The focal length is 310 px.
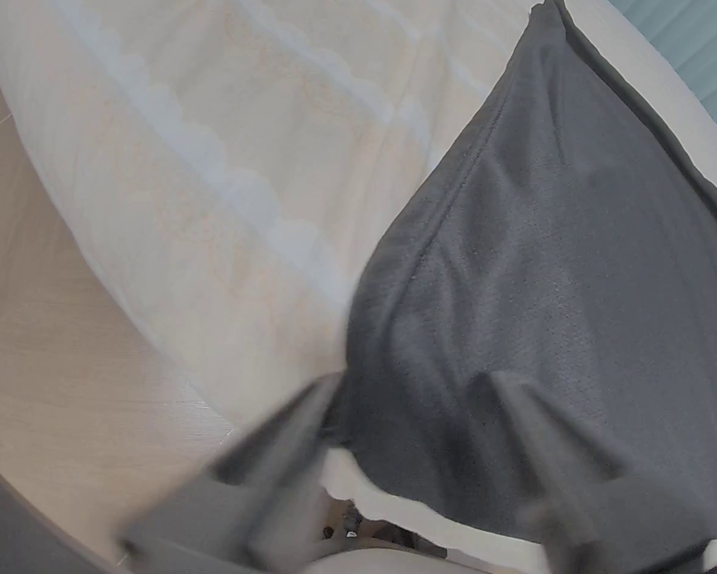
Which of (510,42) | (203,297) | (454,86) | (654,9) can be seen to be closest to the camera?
(203,297)

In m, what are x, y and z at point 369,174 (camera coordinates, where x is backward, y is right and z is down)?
(-0.120, 0.004, -0.045)

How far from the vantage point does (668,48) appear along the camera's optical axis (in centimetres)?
68.5

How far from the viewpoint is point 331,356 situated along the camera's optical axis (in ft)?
0.36

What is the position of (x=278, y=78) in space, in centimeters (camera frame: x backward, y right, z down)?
(-12.0, -3.9, -9.0)

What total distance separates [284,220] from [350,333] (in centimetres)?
4.5

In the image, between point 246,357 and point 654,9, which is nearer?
point 246,357

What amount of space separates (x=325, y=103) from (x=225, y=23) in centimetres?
7.2

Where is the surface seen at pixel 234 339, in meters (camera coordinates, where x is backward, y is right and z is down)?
(-0.104, -0.041, 0.018)

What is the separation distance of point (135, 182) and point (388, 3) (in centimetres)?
18.8

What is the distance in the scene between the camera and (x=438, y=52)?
5.90 inches

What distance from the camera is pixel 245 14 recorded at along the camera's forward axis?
123 millimetres

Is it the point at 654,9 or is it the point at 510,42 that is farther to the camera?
the point at 654,9

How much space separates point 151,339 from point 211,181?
0.210 feet

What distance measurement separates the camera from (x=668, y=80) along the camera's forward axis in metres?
0.41

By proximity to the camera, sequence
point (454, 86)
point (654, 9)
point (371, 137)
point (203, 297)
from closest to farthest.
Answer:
point (203, 297) → point (371, 137) → point (454, 86) → point (654, 9)

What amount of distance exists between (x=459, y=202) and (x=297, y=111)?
83mm

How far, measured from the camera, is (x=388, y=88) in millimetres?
134

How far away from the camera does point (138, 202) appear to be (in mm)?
100

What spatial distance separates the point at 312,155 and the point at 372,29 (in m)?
0.10

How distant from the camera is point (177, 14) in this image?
0.11 m

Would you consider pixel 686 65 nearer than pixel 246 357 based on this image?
No

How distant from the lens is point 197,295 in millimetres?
103
